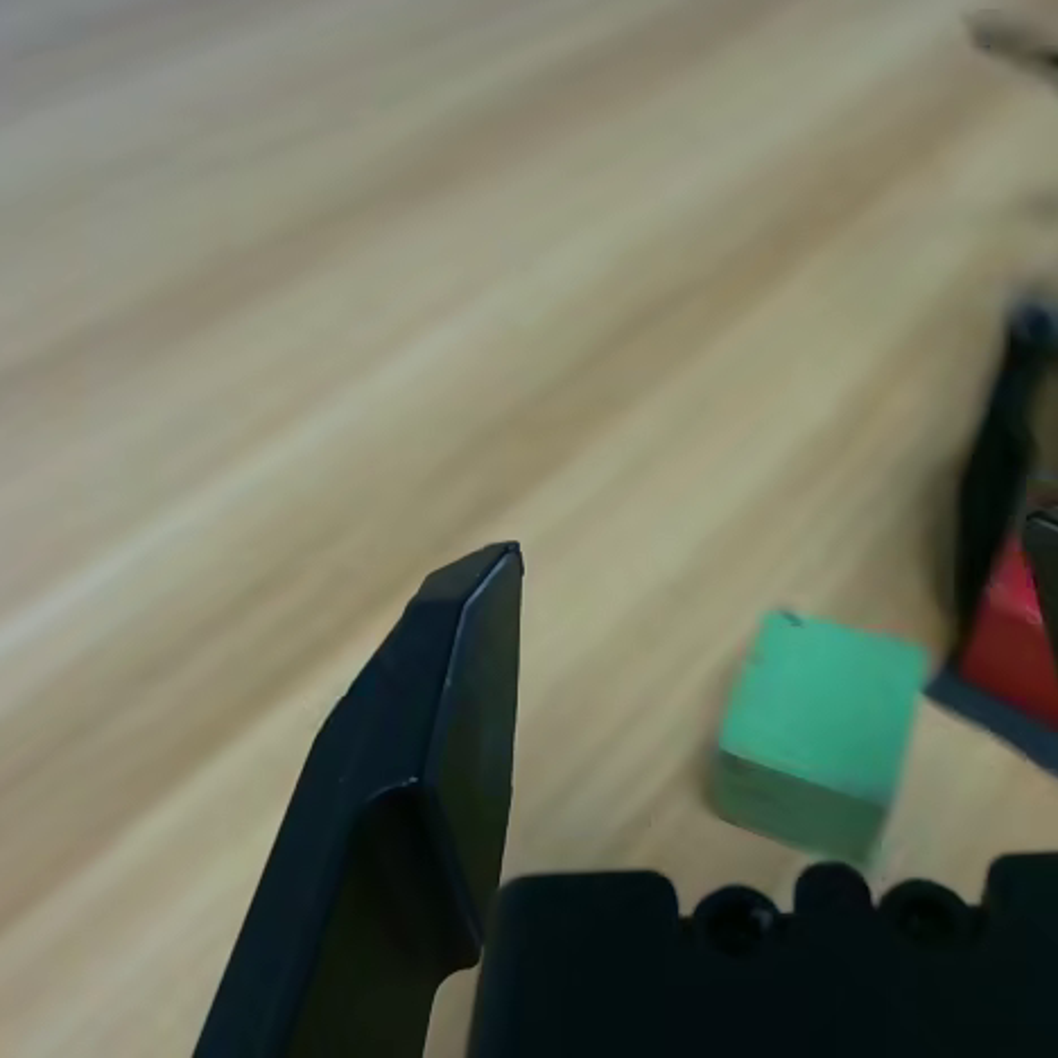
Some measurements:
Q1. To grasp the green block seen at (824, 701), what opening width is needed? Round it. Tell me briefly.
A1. The span of the green block seen at (824, 701) from edge to edge is 4 cm.

